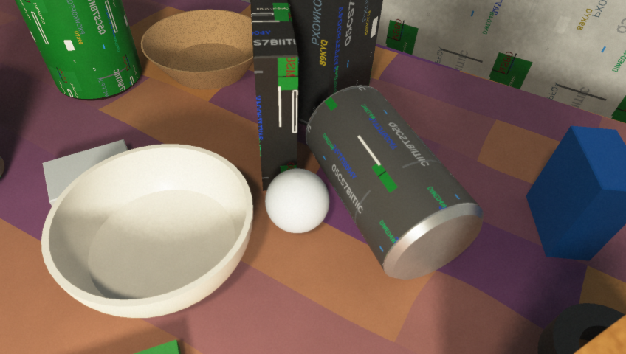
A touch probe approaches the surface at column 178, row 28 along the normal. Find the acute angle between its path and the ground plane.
Around 32°.
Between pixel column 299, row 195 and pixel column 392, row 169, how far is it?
Around 5.8 cm.
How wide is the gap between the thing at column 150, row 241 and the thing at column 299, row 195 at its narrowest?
Around 1.1 cm.
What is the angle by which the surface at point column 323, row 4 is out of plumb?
Around 0°.
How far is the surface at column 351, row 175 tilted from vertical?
Around 29°.
